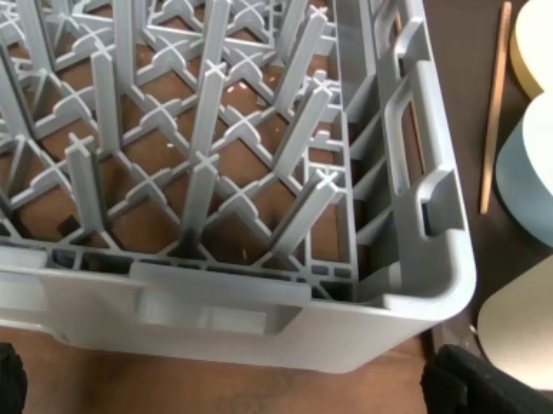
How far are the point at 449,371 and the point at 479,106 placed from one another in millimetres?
336

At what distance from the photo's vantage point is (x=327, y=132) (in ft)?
1.058

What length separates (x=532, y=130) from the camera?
0.320m

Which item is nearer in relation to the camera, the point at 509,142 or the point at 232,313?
the point at 232,313

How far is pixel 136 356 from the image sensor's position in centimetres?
23.6

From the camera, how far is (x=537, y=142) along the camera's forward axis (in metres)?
0.318

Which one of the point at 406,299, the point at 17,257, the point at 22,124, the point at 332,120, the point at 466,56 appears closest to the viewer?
the point at 17,257

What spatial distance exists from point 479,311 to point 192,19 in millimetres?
275

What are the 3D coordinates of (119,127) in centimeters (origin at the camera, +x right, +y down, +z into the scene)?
(-8.9, -4.5, 25.4)

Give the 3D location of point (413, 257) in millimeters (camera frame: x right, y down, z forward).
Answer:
(61, 23, 217)

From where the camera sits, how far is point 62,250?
0.232 metres

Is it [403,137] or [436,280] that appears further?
[403,137]

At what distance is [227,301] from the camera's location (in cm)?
16.8

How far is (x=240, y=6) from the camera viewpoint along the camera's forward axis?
34.6cm

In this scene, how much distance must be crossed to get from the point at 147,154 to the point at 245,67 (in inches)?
3.76

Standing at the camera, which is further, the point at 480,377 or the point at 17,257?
the point at 17,257

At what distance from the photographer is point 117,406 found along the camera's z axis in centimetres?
22.3

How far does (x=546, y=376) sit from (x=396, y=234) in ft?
0.357

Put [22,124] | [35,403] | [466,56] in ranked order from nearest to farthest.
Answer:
[35,403] → [22,124] → [466,56]

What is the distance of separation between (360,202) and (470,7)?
25.9 centimetres

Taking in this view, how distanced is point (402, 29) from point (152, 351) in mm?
222

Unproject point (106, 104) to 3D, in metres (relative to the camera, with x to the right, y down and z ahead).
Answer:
(-0.089, -0.054, 0.234)

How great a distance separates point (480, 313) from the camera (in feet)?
0.962
